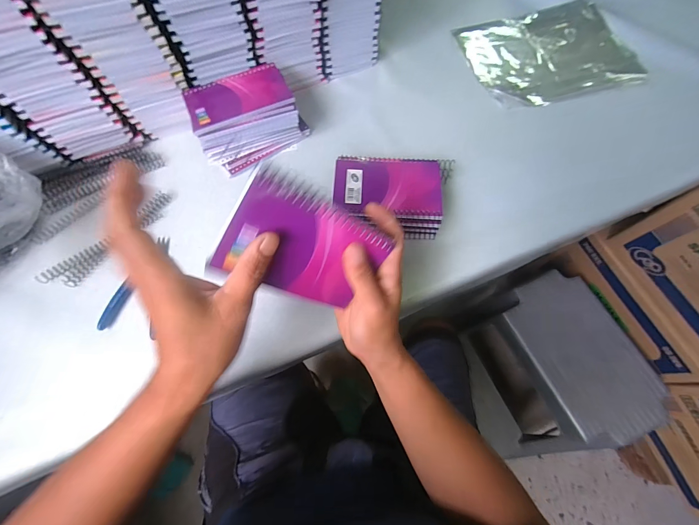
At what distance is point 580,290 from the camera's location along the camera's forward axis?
74.7cm

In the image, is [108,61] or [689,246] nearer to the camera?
[108,61]

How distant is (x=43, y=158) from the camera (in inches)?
15.72

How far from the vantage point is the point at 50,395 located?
0.338 meters

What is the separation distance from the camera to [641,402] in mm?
671

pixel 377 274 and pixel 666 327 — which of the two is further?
pixel 666 327

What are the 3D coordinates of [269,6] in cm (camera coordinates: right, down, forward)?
(-10.0, -31.8, 38.3)

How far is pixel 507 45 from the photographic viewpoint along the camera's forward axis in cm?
53.6

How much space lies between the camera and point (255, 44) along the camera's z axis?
16.16 inches

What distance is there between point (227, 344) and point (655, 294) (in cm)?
91.0

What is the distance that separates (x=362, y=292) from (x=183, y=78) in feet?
1.252

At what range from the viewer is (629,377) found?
2.235 feet

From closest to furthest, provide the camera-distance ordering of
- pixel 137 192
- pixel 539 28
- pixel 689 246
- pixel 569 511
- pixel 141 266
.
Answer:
pixel 141 266 < pixel 137 192 < pixel 539 28 < pixel 689 246 < pixel 569 511

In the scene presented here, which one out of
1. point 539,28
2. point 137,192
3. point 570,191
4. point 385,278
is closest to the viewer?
point 385,278

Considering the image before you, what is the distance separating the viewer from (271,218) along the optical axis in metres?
0.213

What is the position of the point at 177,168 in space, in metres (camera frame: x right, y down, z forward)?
(-0.245, -0.133, 0.438)

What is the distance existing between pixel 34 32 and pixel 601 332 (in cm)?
105.3

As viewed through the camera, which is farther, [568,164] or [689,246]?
[689,246]

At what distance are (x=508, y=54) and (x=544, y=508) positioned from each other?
1206mm

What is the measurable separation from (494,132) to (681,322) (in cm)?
61.8

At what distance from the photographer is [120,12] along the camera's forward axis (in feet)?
1.049

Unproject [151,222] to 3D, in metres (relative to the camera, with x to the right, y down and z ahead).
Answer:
(-0.262, -0.053, 0.406)

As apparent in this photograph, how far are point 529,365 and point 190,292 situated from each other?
31.38 inches
